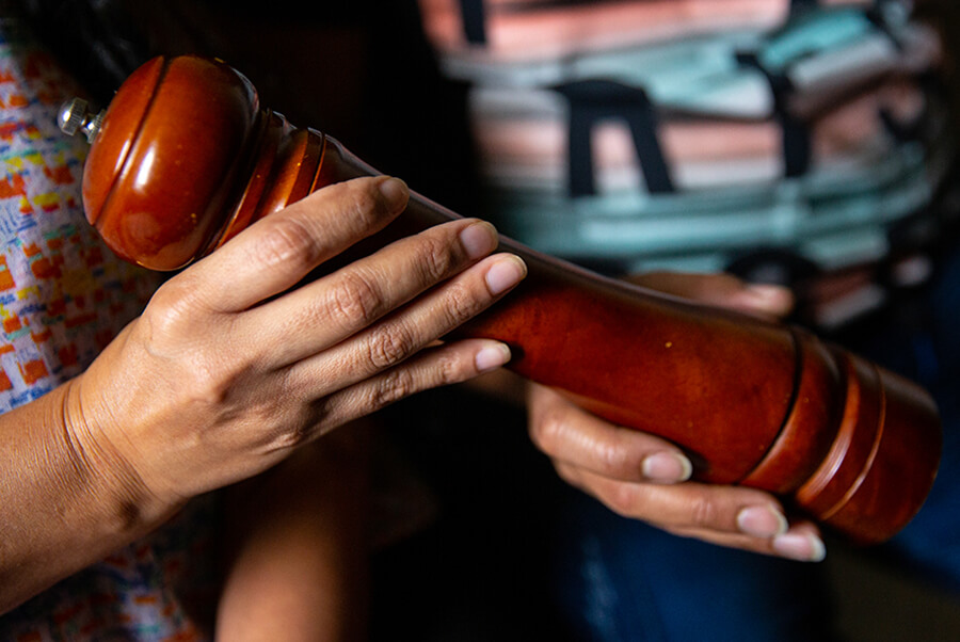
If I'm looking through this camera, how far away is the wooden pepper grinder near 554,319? I'd estimate 32.5 centimeters.
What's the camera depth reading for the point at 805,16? The point at 805,16 sits about 47.5 centimeters away.
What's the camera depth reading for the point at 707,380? 33.8 centimeters from the camera.
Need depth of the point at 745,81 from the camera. 46.8 centimeters or so.
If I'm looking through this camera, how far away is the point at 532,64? It's about 47.6 centimeters away.
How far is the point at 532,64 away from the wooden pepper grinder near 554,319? It's about 19.0 centimeters.
